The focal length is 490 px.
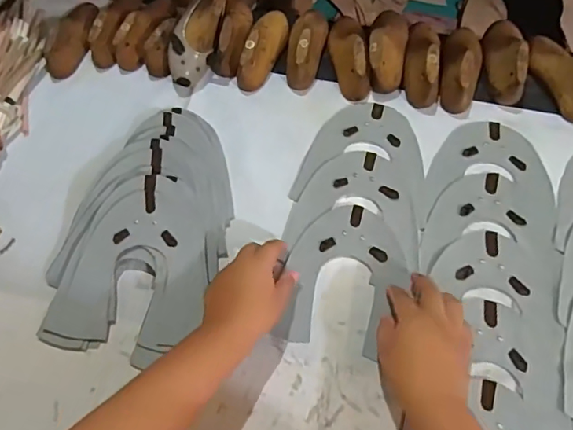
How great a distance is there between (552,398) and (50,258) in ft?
1.78

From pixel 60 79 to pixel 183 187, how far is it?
0.28 meters

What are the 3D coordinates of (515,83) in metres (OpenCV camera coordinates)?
(0.283, -0.164, 0.610)

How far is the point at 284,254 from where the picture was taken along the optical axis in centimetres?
55.6

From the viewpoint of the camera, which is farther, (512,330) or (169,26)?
(169,26)

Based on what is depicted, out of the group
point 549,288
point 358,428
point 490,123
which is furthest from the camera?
point 490,123

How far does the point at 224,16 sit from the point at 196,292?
367 millimetres

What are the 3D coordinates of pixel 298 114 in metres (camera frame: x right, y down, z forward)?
(0.015, -0.135, 0.638)

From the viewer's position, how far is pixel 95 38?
0.64 m

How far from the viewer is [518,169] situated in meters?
0.60

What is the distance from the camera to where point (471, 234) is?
57.0 centimetres

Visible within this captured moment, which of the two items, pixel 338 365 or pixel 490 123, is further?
pixel 490 123

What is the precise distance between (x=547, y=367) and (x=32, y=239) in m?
0.58

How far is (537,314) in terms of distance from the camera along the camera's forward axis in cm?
53.3

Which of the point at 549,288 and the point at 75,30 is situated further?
the point at 75,30

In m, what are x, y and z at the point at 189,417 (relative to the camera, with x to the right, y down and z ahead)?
(-0.075, 0.153, 0.381)

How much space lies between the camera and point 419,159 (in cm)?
60.6

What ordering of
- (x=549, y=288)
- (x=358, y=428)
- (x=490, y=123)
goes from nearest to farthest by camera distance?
1. (x=358, y=428)
2. (x=549, y=288)
3. (x=490, y=123)

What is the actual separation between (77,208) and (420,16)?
0.71 metres

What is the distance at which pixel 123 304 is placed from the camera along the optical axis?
0.53 meters

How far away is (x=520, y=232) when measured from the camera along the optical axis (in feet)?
1.87

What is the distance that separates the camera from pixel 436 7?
90.3cm

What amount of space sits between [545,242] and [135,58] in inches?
22.19
